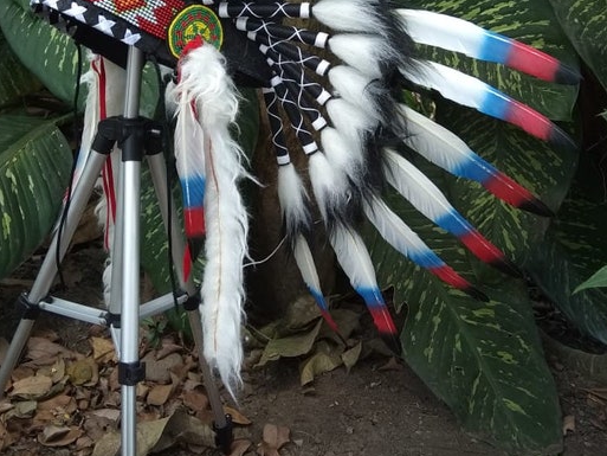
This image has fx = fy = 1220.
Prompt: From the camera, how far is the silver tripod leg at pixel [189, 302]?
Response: Around 4.1 feet.

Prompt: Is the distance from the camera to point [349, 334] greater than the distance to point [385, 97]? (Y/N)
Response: Y.

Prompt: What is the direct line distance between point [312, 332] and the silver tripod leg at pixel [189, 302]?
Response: Around 1.0 feet.

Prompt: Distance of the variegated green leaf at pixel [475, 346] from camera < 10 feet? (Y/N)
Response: Y.

